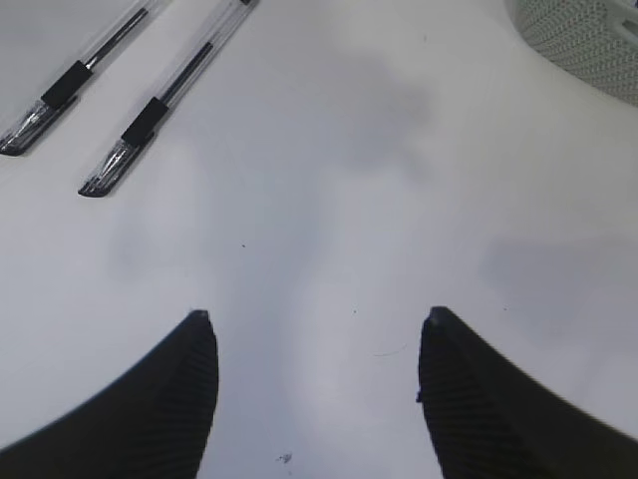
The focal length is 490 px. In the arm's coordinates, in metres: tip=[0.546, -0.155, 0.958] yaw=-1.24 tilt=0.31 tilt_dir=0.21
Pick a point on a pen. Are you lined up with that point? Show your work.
Pen: at (231, 14)
Going straight down, the gripper lands at: (300, 230)
Offset right in the picture ≈ -0.038 m
Offset up in the picture ≈ 0.124 m
Picture right, in the arm's axes = (cos(yaw), sin(yaw)) = (cos(-1.24), sin(-1.24)) = (0.325, -0.946)
Picture up, in the arm's axes = (-sin(yaw), cos(yaw)) = (0.946, 0.325)
Move = offset right × picture right + offset up × picture up = -0.038 × (0.325, -0.946) + 0.124 × (0.946, 0.325) = (0.105, 0.076) m
Goal = tip + move = (0.546, -0.155) + (0.105, 0.076) = (0.651, -0.079) m
Length of the move = √(0.105² + 0.076²) = 0.130 m
Lined up (within 0.02 m)? 0.130 ≥ 0.02, so no
